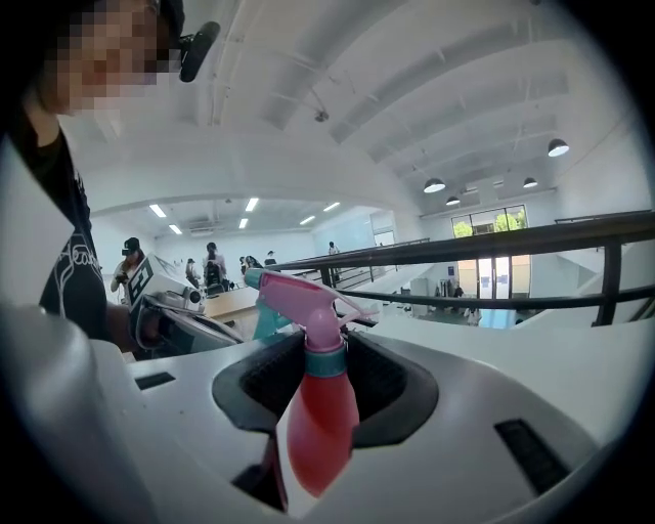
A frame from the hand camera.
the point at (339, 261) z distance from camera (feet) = 3.4
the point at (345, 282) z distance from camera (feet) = 14.8
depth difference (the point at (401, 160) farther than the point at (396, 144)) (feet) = 2.2
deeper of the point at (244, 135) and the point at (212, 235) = point at (212, 235)
